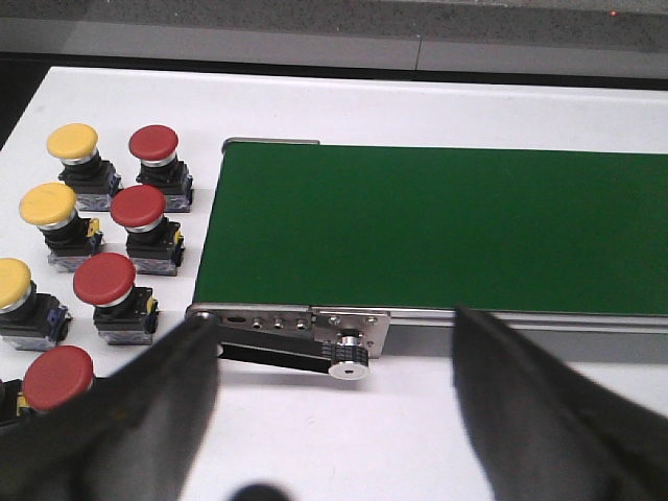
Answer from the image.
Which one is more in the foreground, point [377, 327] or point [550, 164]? point [377, 327]
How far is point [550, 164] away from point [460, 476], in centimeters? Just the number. 24.2
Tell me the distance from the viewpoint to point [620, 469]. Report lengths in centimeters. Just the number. 6.5
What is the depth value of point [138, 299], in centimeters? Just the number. 36.3
